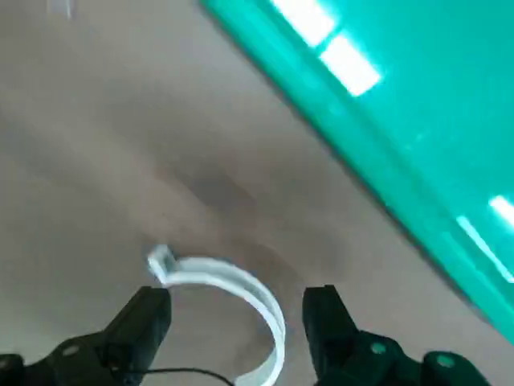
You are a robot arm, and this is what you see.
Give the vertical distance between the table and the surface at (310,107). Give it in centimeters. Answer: approx. 2.6 centimeters
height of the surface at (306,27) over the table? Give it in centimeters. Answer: approx. 0.0 centimeters
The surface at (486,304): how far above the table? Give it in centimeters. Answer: approx. 2.3 centimeters
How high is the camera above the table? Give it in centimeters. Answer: approx. 18.9 centimeters
